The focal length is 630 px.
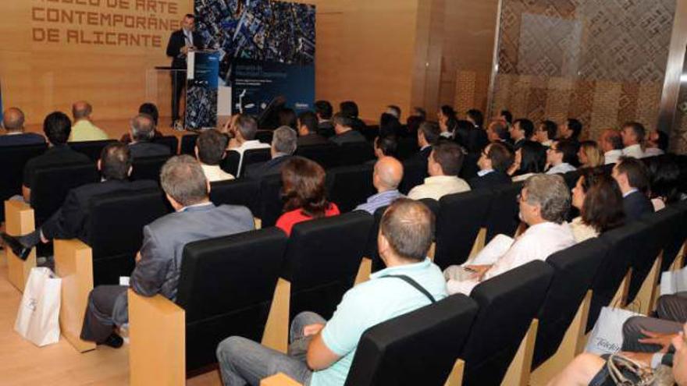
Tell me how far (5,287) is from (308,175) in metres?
2.29

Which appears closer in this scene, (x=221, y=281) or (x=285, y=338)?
(x=221, y=281)

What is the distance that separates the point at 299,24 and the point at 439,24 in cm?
263

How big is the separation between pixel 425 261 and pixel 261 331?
43.3 inches

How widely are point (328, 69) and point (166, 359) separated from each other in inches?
435

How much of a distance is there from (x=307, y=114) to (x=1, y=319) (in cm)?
382

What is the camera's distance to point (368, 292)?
2076mm

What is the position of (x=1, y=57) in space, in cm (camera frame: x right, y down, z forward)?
(-502, -200, 930)

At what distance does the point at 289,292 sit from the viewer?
2.96 meters

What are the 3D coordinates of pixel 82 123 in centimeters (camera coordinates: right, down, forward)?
(-247, -66, 599)

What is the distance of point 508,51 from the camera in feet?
33.6

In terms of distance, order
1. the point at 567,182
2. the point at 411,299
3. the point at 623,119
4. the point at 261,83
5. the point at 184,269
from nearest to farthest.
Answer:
the point at 411,299, the point at 184,269, the point at 567,182, the point at 623,119, the point at 261,83

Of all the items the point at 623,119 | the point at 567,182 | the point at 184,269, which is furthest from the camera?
the point at 623,119

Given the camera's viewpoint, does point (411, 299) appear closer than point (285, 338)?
Yes

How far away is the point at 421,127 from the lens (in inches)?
246

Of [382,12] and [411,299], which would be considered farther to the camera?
[382,12]

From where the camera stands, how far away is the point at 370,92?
488 inches

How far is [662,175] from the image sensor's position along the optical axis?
4773 millimetres

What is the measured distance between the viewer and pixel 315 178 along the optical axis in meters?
3.44

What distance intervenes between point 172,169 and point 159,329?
0.76 m

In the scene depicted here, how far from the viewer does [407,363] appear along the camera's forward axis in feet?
6.19

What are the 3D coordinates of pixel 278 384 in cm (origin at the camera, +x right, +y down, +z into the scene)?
(-21, 63, 209)

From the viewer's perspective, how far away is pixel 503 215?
4.43m
